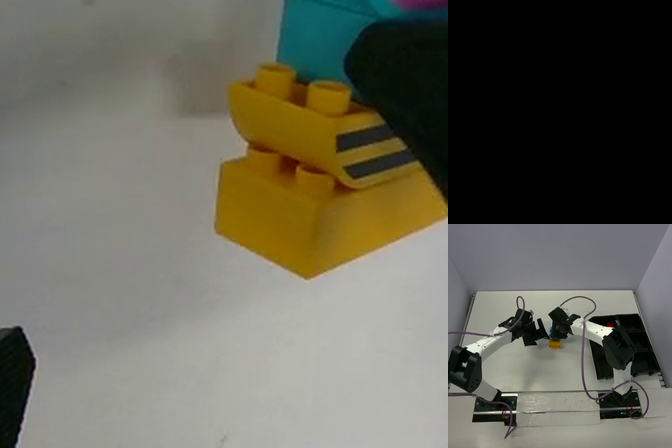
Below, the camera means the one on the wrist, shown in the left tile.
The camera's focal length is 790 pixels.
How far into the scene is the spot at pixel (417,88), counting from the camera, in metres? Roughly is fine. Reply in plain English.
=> In this image, the depth of the spot at pixel (417,88) is roughly 0.15 metres.
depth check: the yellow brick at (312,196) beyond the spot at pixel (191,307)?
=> No
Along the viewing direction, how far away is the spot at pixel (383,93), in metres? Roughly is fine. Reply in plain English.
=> The distance from the camera to the spot at pixel (383,93) is 0.16 metres.
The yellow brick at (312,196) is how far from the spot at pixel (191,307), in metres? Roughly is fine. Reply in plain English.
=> Going straight from the spot at pixel (191,307) to the yellow brick at (312,196) covers 0.10 metres.
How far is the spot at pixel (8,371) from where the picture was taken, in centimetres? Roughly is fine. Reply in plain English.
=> The camera is separated from the spot at pixel (8,371) by 14 centimetres.
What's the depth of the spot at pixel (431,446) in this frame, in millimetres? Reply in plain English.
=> The camera sees the spot at pixel (431,446) at a depth of 397 millimetres.
